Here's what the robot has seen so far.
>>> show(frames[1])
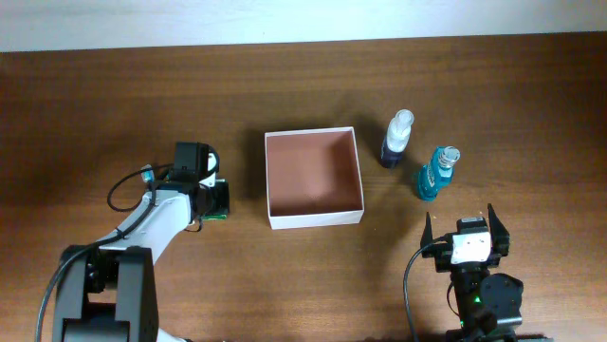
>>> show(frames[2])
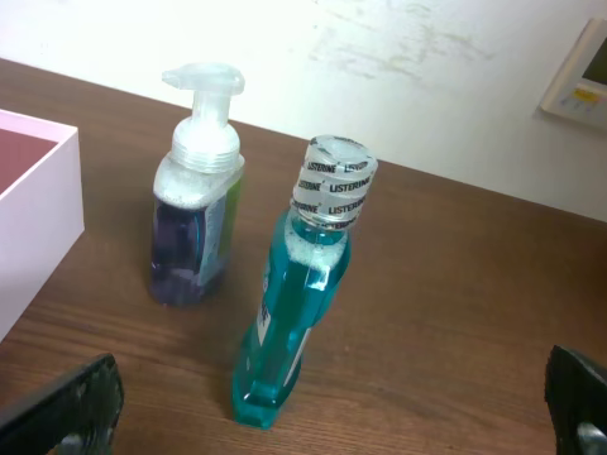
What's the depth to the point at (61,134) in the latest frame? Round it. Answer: Roughly 12 inches
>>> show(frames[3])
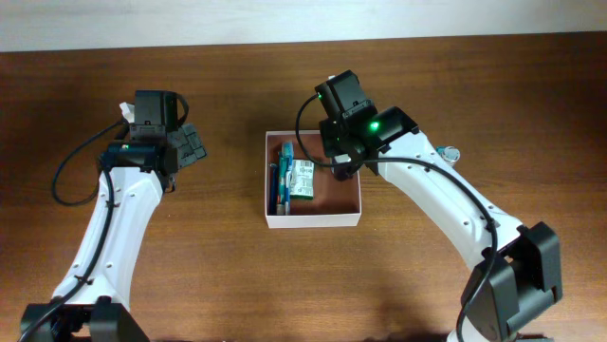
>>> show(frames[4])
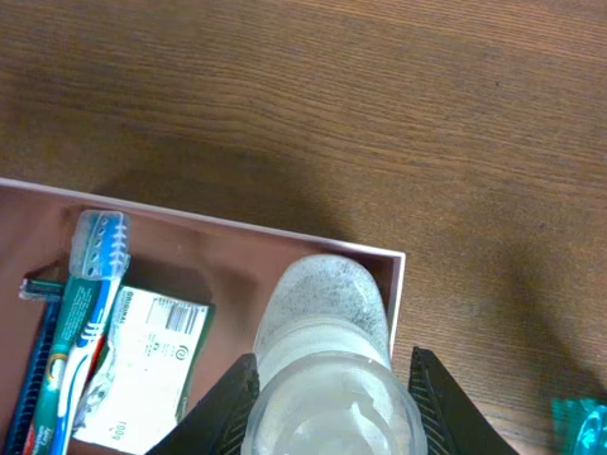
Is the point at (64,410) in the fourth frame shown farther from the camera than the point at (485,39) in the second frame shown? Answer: Nope
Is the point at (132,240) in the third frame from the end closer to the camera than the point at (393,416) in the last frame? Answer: Nope
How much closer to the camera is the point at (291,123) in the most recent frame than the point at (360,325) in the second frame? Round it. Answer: 3 inches
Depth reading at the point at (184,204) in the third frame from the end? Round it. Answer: Roughly 10 inches
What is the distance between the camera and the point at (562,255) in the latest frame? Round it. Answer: Roughly 10 inches
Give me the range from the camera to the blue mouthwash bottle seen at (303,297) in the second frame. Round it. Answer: Roughly 7 inches
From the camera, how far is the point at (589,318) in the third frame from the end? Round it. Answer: Roughly 17 inches
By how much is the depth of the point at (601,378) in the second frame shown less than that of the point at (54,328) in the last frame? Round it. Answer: 7 inches
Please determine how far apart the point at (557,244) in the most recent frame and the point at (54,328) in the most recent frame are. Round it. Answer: Roughly 13 inches
